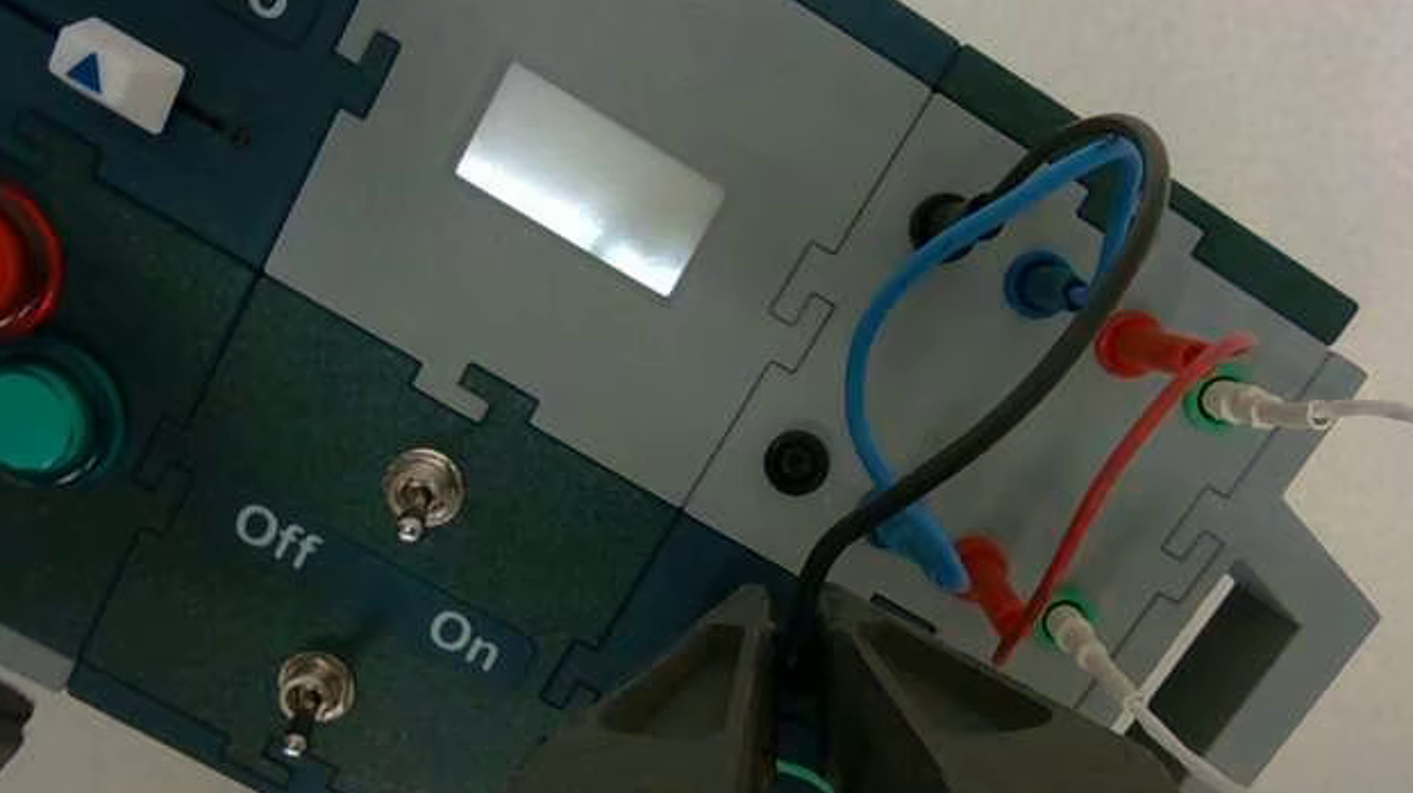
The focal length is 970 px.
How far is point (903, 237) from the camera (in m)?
0.195
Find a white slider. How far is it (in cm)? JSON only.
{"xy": [119, 76], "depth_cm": 17.5}
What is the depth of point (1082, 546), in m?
0.209
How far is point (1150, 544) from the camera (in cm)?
20.9
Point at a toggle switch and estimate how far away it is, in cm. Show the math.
Position in the image: (421, 489)
Opposite edges: (408, 448), (439, 526)
Span in the image = √((439 - 408)² + (526 - 448)²) = 84 px
True span ≈ 1.8 cm
Depth = focal length · true span / span in the image = 970 · 1.8 / 84 = 20.8 cm
